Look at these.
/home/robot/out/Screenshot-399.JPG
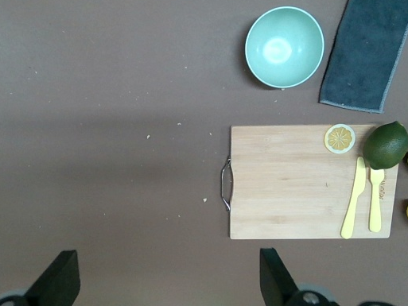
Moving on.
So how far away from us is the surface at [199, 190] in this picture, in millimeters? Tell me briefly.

Roughly 630 mm.

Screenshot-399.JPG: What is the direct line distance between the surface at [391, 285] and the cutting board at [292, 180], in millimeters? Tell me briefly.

Straight line: 332 mm.

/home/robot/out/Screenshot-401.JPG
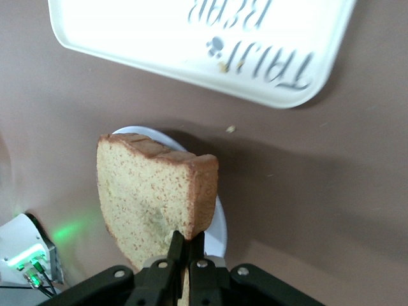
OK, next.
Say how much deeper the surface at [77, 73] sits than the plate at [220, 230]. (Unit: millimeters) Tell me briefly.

My estimate is 110 mm.

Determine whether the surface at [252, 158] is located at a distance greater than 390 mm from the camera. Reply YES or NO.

NO

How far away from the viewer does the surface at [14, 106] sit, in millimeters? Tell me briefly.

The surface at [14, 106] sits about 534 mm away.

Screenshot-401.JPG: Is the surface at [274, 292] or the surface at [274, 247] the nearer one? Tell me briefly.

The surface at [274, 292] sits closer.

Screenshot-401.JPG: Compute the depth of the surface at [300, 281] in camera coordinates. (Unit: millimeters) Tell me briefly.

272 mm from the camera.

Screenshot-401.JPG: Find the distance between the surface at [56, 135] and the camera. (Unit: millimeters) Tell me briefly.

Somewhere near 472 mm.

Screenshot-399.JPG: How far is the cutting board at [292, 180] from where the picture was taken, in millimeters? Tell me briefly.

Estimated at 616 mm.

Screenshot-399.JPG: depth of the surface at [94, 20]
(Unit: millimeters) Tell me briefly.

549 mm, roughly.

